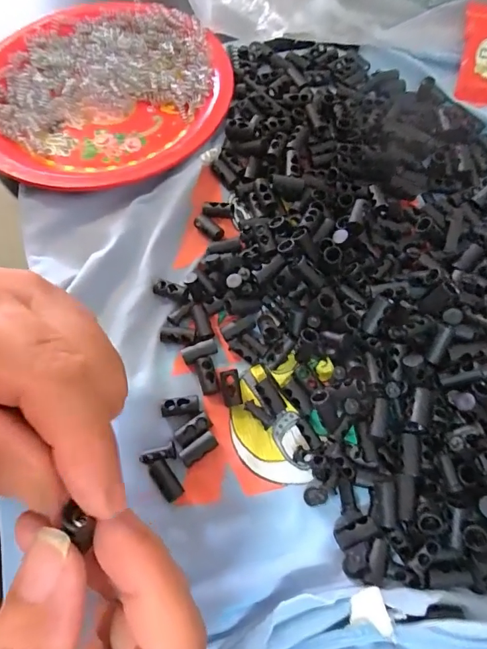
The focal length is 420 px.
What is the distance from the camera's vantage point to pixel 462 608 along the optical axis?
16.8cm

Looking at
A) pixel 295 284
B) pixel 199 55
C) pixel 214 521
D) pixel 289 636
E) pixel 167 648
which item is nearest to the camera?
pixel 167 648

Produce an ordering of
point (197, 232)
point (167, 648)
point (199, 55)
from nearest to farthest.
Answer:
point (167, 648)
point (197, 232)
point (199, 55)

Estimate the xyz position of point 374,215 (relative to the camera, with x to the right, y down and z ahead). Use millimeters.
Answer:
(71, -59, 228)

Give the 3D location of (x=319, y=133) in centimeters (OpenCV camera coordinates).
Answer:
(4.6, -11.7, 26.0)

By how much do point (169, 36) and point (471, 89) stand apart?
0.677 feet

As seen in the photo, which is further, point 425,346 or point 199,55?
point 199,55

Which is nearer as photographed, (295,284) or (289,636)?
(289,636)

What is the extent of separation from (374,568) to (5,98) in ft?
1.13

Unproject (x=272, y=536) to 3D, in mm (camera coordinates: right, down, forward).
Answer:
(13, 95, 187)

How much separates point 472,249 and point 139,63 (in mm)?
245

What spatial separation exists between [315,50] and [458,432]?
25.9cm

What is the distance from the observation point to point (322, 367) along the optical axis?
216 millimetres

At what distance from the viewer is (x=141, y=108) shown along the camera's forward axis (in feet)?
0.93

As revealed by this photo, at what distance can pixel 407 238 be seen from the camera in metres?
0.23

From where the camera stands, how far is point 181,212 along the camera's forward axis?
0.804ft

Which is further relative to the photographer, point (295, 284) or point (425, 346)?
point (295, 284)

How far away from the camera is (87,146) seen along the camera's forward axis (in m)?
0.27

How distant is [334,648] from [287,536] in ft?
0.14

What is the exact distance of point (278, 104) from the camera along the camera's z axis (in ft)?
0.87

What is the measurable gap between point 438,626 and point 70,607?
138 millimetres

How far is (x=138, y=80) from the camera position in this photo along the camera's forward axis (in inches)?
11.23

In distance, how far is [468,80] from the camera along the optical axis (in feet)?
0.91
